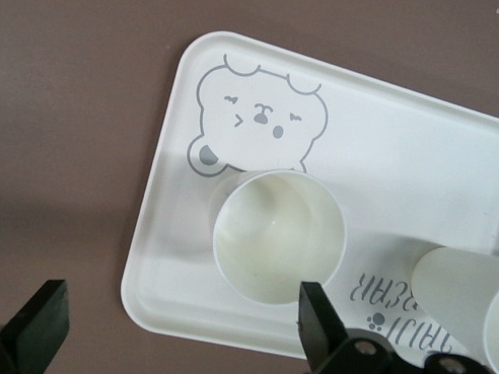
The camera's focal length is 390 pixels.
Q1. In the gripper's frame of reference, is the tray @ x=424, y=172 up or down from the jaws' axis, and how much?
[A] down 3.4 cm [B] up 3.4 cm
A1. [B] up 3.4 cm

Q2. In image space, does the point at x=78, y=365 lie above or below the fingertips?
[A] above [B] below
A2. [B] below

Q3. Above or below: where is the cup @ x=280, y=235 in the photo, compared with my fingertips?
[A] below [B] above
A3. [B] above

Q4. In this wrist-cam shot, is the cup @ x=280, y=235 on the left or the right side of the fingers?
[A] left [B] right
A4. [B] right

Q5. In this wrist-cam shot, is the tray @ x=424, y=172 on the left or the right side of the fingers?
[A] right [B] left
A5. [A] right

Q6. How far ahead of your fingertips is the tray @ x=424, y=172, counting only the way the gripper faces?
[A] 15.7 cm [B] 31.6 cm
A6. [A] 15.7 cm

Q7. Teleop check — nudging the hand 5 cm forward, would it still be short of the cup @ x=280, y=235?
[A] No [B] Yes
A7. [B] Yes

